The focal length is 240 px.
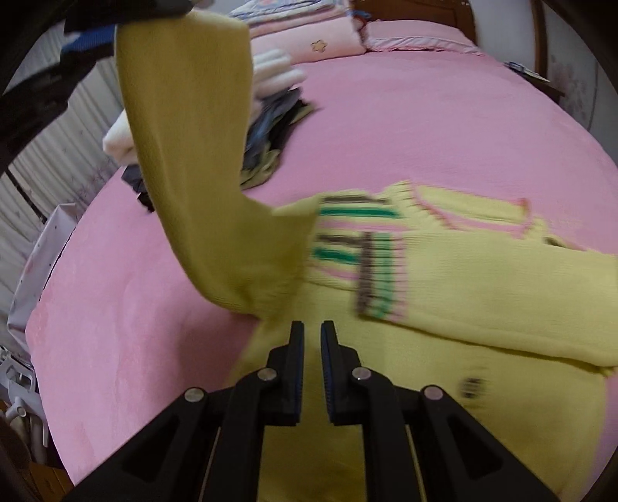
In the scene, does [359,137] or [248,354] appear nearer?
[248,354]

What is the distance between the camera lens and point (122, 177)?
26.7 cm

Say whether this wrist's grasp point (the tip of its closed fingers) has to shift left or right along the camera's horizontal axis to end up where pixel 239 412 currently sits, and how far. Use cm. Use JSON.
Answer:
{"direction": "left", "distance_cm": 2.2}

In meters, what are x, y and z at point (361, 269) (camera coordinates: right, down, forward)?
(0.034, 0.003, 0.159)

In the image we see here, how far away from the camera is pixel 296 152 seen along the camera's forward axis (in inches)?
10.90

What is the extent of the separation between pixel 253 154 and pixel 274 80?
0.121m

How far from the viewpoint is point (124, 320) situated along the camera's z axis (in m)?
0.191

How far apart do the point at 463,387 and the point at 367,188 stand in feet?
0.590

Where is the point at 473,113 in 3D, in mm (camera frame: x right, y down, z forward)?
(262, -244, 254)

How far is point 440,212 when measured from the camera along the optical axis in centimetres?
16.7

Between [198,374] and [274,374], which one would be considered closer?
[274,374]

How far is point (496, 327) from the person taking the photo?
0.105m

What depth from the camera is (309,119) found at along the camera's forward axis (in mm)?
329

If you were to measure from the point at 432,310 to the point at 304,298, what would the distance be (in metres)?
0.084

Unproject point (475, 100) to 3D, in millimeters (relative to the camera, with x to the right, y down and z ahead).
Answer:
(310, -309, 281)

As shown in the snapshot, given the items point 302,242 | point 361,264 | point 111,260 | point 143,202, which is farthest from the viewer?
point 143,202

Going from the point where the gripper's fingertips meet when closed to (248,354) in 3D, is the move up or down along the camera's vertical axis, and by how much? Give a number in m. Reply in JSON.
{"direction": "down", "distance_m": 0.024}

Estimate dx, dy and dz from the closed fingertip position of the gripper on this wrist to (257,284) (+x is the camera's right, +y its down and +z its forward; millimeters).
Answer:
(-40, -22, 40)

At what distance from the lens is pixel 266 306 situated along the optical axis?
6.43 inches

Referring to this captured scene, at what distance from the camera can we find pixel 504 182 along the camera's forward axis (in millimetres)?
170

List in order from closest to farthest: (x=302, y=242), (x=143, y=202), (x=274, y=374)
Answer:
(x=274, y=374)
(x=302, y=242)
(x=143, y=202)

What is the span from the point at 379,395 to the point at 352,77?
63.7 cm

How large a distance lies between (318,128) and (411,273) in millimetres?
266

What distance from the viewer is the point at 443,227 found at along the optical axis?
15.6 centimetres

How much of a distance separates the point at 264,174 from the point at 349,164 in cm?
9.8

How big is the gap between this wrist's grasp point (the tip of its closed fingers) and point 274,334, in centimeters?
3.4

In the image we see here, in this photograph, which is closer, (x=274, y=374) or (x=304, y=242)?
(x=274, y=374)
